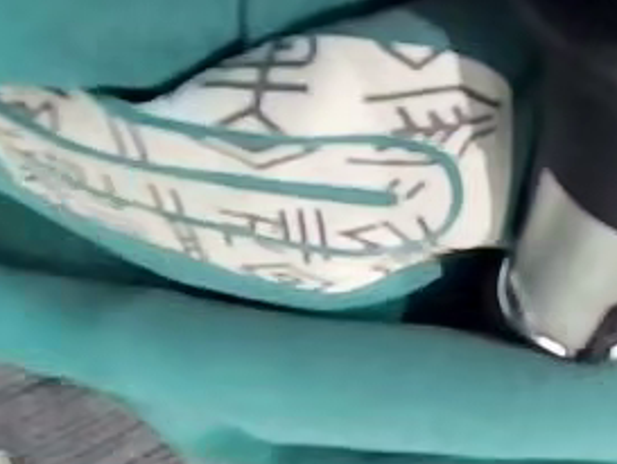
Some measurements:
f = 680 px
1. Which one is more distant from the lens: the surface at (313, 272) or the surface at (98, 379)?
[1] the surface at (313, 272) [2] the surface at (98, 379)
[2]
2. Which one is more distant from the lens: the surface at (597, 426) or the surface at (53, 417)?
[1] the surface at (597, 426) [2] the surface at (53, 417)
[2]
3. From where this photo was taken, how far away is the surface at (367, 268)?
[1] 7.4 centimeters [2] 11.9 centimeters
[1]
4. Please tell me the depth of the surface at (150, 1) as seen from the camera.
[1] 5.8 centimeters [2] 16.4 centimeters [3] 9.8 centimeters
[1]
